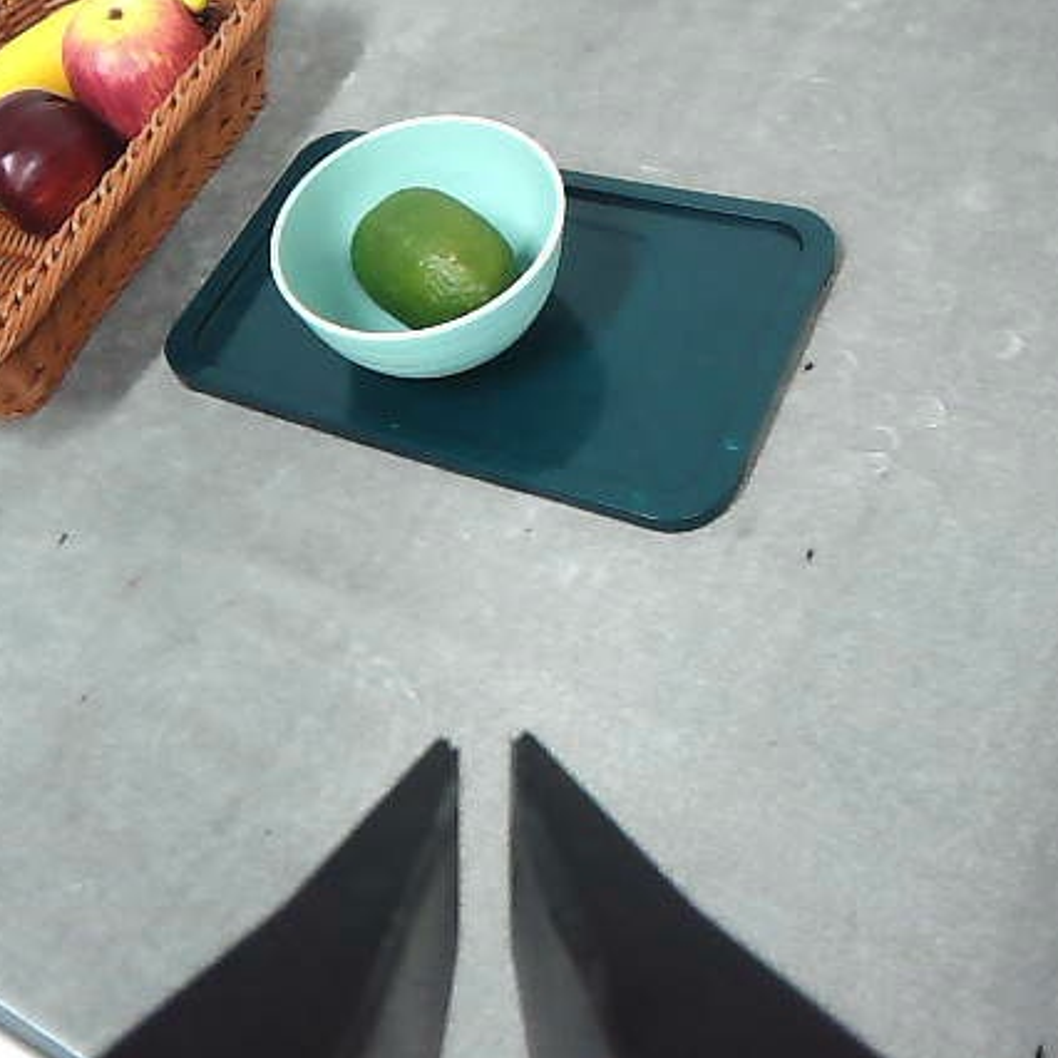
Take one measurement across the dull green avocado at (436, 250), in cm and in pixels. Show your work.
Physical span ≈ 5.4 cm
Opposite edges: (381, 306), (476, 211)
Span in pixels = sqrt((476 - 381)^2 + (306 - 211)^2) = 134 px
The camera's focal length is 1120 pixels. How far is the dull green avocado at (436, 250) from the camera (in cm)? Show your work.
Depth = focal length * physical span / span in pixels = 1120 * 5.4 / 134 = 45.1 cm
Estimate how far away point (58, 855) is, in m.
0.395
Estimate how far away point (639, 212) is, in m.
0.503
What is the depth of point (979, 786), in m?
0.347
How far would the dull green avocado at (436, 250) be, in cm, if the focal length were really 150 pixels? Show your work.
Depth = focal length * physical span / span in pixels = 150 * 5.4 / 134 = 6.0 cm
